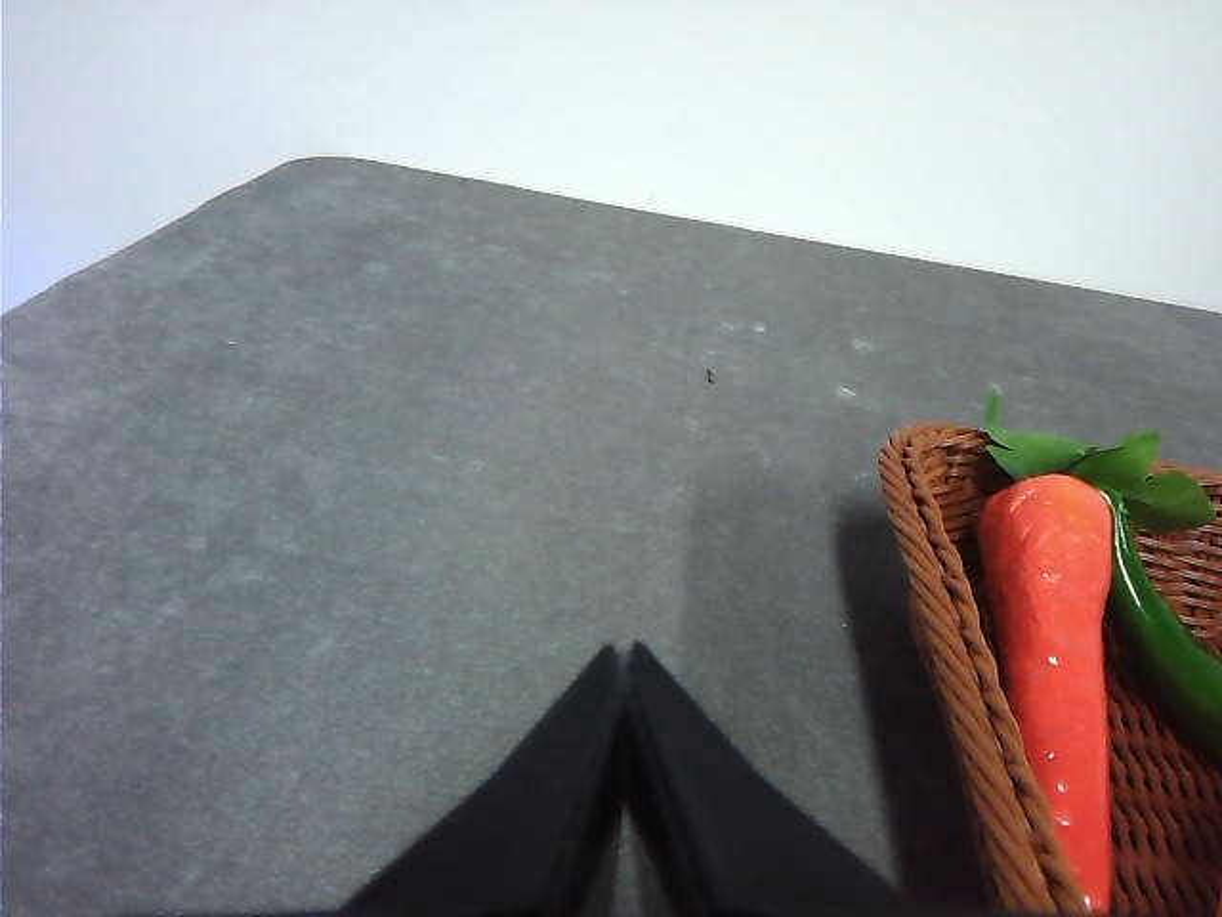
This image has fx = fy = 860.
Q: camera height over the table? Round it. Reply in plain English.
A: The camera is at 8 inches.
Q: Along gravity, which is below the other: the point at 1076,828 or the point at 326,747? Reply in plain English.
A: The point at 326,747 is lower.
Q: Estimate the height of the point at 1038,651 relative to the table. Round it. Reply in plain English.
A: Its height is 2 inches.
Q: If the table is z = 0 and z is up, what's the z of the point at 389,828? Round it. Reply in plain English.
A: Its height is 0 inches.
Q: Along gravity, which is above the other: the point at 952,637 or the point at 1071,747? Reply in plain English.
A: It's the point at 952,637.
